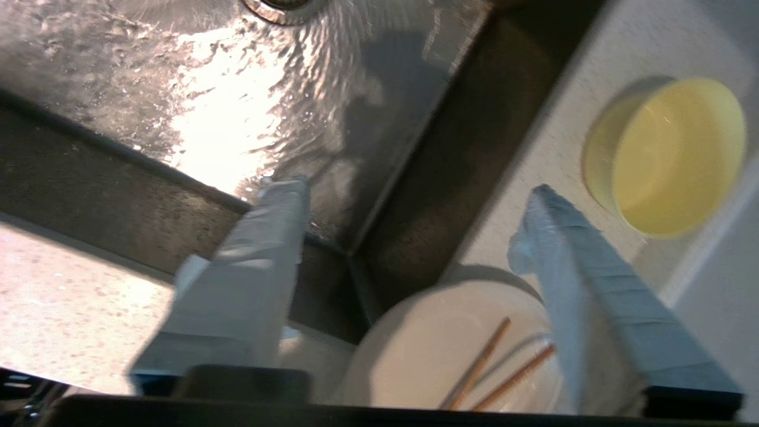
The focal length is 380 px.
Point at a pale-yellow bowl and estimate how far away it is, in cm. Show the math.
Location: (670, 153)
Opposite edges: (607, 106), (729, 193)
Apparent size = √((729 - 607)² + (193 - 106)²) = 150 px
Actual size ≈ 12.1 cm
Distance = focal length × actual size / apparent size = 380 × 12.1 / 150 = 30.7 cm
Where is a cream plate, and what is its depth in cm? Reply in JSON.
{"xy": [427, 350], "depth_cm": 33.6}
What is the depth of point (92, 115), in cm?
43.1
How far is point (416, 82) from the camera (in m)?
0.51
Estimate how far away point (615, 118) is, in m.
0.30
